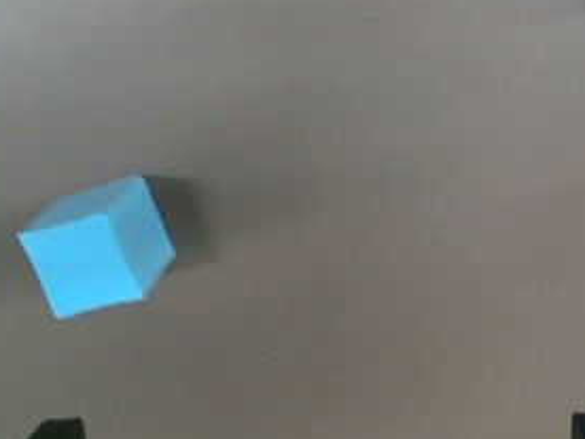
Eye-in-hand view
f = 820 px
**Question:** Give me the depth of point <463, 73>. [m]
**Answer:** 0.480

**Question:** Say which is nearer to the lens: point <552, 338> or point <486, 9>.
**Answer:** point <486, 9>

**Question:** Can you measure point <7, 247> to point <463, 73> (m)?
**Answer:** 0.333

**Question:** Please tell me the depth of point <172, 85> as seen from the camera. [m]
**Answer:** 0.518

**Question:** How far into the scene is point <456, 177>, counting from the camera (m)?
**Answer:** 0.508

